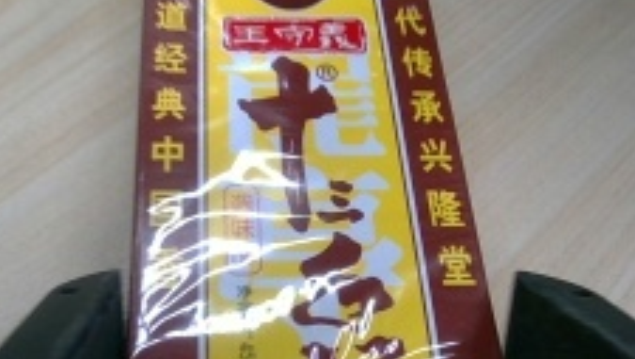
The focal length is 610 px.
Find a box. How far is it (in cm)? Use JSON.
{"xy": [309, 303], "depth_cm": 8.4}
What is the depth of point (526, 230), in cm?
13.3
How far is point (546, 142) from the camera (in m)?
0.143
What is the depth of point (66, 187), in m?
0.129
